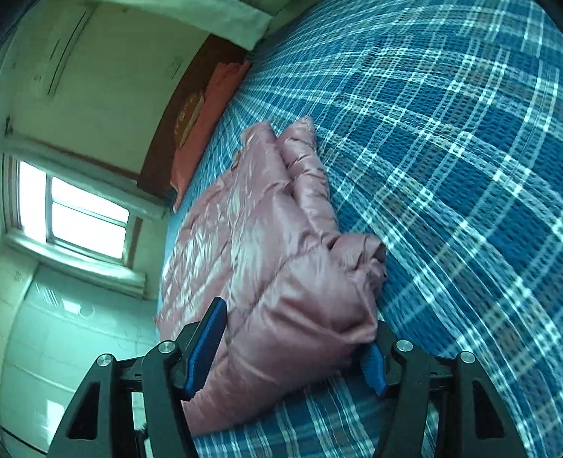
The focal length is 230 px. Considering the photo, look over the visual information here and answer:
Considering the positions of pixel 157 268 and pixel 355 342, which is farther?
pixel 157 268

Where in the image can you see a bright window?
(76, 212)

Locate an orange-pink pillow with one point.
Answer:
(208,114)

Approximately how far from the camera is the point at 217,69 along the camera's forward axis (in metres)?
1.46

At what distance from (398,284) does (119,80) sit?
257.6 cm

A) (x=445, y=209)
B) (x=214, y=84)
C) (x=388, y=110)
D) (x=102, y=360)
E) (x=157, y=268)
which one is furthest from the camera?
(x=157, y=268)

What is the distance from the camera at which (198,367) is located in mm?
74

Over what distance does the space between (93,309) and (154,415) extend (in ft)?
11.10

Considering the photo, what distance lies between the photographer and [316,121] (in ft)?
0.78

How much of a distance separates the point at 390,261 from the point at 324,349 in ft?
0.20

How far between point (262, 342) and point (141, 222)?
9.440 feet

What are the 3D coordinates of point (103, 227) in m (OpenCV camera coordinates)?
(-2.416, -0.064, 2.486)

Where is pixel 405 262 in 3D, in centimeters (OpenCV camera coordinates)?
(6.5, 1.7, 11.0)

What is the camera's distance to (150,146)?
5.982ft

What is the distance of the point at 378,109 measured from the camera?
6.32 inches

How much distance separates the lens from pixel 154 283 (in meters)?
2.87

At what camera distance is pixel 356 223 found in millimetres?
148

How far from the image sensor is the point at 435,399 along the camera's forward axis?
0.214 ft

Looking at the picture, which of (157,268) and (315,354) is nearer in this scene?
(315,354)
